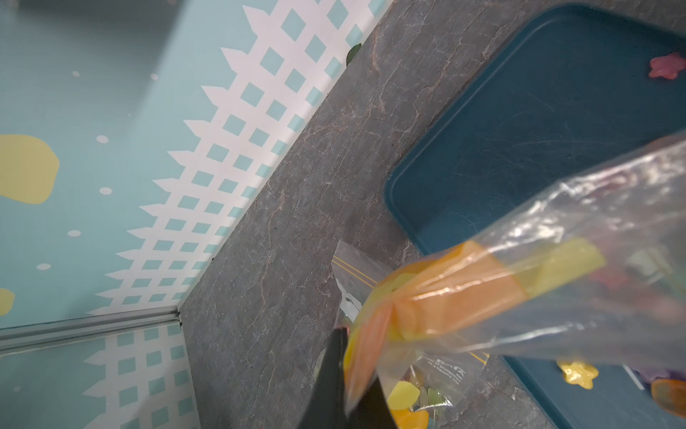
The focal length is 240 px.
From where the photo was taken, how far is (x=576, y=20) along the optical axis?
0.244 metres

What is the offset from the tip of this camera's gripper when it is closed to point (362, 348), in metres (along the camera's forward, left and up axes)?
(-0.020, -0.005, 0.009)

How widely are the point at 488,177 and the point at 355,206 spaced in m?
0.175

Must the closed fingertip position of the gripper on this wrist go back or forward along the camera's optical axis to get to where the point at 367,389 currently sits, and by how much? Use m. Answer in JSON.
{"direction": "back", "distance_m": 0.030}

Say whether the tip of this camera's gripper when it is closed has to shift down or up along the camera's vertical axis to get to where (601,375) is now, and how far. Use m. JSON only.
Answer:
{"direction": "down", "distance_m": 0.077}

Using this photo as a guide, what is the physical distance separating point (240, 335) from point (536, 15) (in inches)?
24.40

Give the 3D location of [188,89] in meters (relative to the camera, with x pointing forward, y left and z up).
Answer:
(0.358, 0.237, 0.166)

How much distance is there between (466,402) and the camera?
0.245 m

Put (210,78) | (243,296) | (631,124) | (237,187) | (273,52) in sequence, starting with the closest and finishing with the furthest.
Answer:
(631,124)
(210,78)
(273,52)
(243,296)
(237,187)

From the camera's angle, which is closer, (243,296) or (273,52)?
(273,52)

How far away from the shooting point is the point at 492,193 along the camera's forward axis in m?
0.259

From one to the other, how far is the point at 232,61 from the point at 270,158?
0.597ft

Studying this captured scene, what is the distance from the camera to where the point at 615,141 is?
0.213 m

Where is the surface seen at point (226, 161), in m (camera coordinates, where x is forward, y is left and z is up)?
(0.463, 0.232, 0.084)

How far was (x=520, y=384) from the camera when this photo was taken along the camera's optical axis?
224 millimetres

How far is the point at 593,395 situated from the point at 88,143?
0.625 m

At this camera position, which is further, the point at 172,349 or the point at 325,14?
the point at 172,349

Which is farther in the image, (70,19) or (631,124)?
(70,19)

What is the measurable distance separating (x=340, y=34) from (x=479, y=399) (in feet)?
1.718

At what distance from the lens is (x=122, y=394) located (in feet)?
1.675

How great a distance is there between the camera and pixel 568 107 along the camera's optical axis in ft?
0.773

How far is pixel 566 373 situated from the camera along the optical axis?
20.2cm

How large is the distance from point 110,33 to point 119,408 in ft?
2.119

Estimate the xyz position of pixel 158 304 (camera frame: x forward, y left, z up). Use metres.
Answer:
(0.614, 0.483, -0.232)

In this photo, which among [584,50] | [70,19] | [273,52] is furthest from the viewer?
[273,52]

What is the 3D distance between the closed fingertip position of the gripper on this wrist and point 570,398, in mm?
239

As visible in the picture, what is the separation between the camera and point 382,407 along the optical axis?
0.197 feet
